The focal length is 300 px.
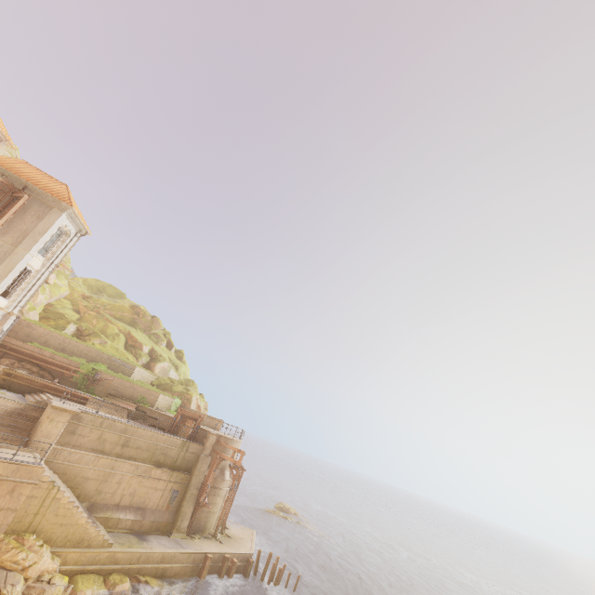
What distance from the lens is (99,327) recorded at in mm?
34062

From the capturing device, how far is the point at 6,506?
1384 cm

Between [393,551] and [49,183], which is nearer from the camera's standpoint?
[49,183]

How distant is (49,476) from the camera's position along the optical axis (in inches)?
593

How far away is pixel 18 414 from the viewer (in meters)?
17.3

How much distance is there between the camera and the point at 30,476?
14.5 meters

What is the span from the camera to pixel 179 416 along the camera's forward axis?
83.4 ft

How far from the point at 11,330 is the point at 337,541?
2042 inches

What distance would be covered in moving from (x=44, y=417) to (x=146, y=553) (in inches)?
400

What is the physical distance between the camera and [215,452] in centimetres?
2473

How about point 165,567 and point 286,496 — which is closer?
point 165,567

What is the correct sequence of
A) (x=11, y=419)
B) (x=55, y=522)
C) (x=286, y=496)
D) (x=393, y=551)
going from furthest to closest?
(x=286, y=496), (x=393, y=551), (x=11, y=419), (x=55, y=522)

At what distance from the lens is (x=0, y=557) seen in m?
13.2

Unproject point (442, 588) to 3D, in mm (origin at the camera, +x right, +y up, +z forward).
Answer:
(20785, -41637, 42500)

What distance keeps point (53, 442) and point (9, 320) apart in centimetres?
1073

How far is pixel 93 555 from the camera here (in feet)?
52.6

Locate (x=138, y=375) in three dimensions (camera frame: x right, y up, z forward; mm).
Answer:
(-16026, -7849, 30078)

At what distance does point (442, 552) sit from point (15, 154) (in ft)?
367

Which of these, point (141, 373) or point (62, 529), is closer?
point (62, 529)

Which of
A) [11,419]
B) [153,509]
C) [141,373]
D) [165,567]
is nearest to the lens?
[11,419]

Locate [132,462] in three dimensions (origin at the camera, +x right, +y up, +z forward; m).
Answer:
(-11.22, -11.22, 20.22)

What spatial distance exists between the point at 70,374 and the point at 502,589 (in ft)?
267

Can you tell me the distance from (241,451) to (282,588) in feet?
44.2
